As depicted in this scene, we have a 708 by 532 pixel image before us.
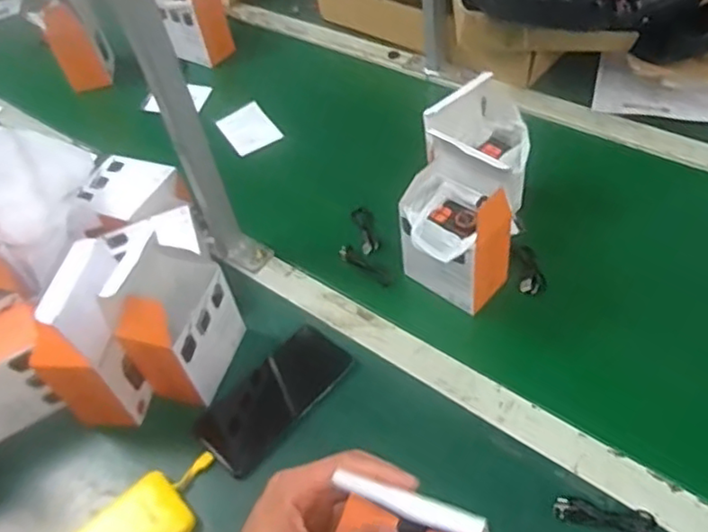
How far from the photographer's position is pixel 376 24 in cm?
107.3

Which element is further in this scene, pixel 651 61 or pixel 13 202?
pixel 651 61

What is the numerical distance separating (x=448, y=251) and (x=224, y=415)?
0.942 ft

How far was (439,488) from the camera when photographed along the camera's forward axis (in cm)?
56.7

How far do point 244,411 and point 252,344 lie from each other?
0.249 ft

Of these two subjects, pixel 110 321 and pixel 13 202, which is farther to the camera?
pixel 13 202

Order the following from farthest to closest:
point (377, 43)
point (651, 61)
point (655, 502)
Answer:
point (377, 43), point (651, 61), point (655, 502)

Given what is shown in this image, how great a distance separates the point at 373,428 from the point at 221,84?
64.0cm

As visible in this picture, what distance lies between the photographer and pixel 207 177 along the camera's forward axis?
0.69 meters

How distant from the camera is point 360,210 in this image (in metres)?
0.79

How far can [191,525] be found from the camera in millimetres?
553

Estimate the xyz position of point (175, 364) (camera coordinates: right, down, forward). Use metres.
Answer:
(-0.159, 0.087, 0.565)

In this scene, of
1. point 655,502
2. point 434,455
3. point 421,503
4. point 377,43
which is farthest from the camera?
point 377,43

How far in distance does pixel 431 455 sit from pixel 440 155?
0.29 metres

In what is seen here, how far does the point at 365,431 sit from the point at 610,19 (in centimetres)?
56.0

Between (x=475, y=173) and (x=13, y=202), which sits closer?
(x=475, y=173)

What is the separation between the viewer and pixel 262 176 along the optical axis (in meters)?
0.85

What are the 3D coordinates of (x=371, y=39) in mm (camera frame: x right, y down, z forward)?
(28, -383, 1058)

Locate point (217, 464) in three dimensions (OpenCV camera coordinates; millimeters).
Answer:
(-127, 183, 591)

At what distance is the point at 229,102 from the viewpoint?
0.96 meters

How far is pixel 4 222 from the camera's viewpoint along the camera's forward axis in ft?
2.23

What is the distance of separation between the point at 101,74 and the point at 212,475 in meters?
0.73

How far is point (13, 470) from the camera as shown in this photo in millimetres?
613
